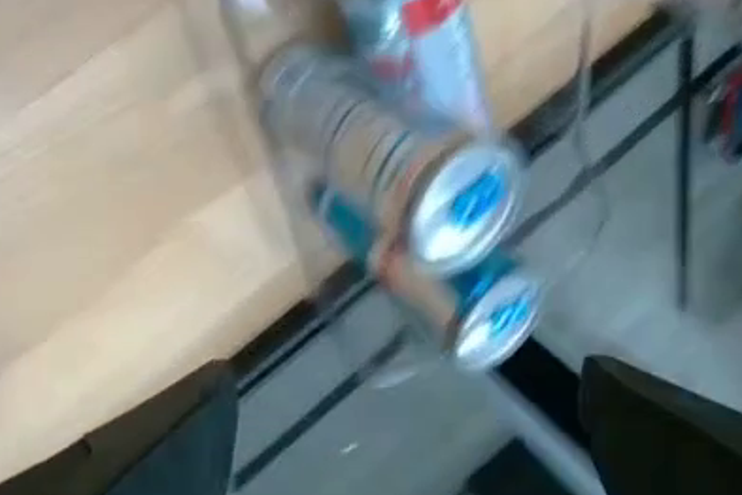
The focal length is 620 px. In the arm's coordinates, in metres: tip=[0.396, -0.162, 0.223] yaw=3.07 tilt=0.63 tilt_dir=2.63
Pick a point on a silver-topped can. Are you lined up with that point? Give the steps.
Silver-topped can: at (435, 176)
Spot straight below the gripper: (76, 76)
Error right in the picture ~ 0.088 m
Error up in the picture ~ -0.017 m
Picture right, in the arm's axes = (cos(yaw), sin(yaw)) = (cos(3.07), sin(3.07)) = (-0.997, 0.072)
Picture up, in the arm's axes = (-sin(yaw), cos(yaw)) = (-0.072, -0.997)
Move = error right * picture right + error up * picture up = 0.088 * (-0.997, 0.072) + (-0.017) * (-0.072, -0.997) = (-0.087, 0.023) m
Goal = tip + move = (0.396, -0.162) + (-0.087, 0.023) = (0.309, -0.139) m
Distance to move = sqrt((-0.087)**2 + 0.023**2) = 0.090 m
Lined up (within 0.02 m)? 0.090 >= 0.02, so no
